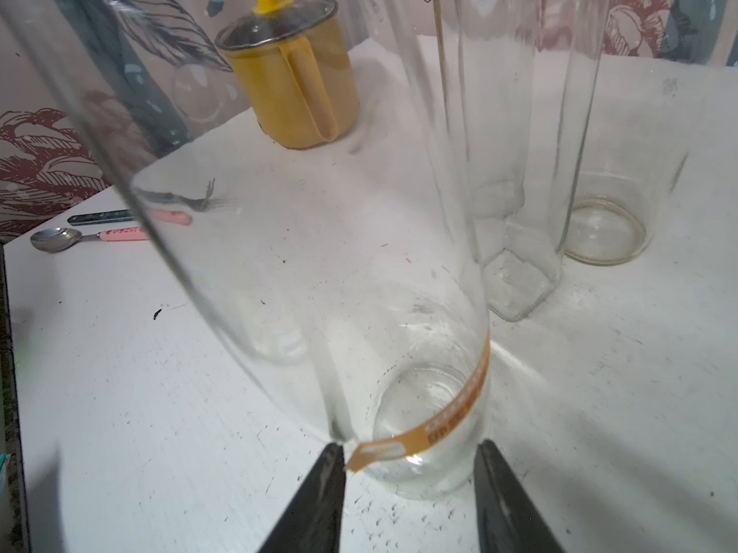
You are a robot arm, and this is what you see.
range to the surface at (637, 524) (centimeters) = 15.1
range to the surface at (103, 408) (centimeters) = 28.8
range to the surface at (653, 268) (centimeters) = 22.2
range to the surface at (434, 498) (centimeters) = 18.3
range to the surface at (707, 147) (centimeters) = 27.5
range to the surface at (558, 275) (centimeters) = 24.0
